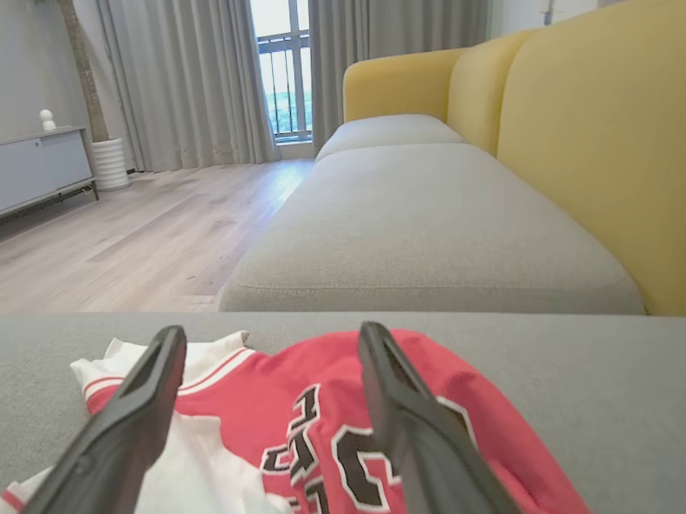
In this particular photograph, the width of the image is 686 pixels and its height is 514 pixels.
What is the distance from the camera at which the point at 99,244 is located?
188.8 centimetres

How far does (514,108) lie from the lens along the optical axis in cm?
133.9

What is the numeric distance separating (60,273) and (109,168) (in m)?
1.760

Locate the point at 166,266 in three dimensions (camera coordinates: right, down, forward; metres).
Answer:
(-0.676, 0.033, 1.565)

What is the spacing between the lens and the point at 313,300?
57.5cm

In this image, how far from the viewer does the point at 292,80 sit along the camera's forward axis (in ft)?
12.026

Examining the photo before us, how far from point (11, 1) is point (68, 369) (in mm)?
3387

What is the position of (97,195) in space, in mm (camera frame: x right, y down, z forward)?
(-1726, -453, 2824)

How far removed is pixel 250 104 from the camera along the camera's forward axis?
358.8cm

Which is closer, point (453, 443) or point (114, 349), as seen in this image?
point (453, 443)

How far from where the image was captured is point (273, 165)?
3.473 m

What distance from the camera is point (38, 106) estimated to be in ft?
8.869

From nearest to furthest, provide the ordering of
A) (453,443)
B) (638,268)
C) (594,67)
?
(453,443)
(638,268)
(594,67)

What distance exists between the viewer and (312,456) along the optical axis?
20.7 cm

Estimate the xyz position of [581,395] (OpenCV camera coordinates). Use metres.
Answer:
(0.156, 0.092, 0.301)

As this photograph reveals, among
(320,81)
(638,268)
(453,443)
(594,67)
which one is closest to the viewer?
(453,443)

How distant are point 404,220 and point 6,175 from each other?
2.324 meters

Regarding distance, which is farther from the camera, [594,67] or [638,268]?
[594,67]

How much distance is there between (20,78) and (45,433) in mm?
3257

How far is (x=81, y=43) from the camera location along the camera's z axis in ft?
9.296

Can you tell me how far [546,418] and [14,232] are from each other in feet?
9.181

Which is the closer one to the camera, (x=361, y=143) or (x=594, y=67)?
(x=594, y=67)

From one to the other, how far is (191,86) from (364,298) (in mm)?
3592
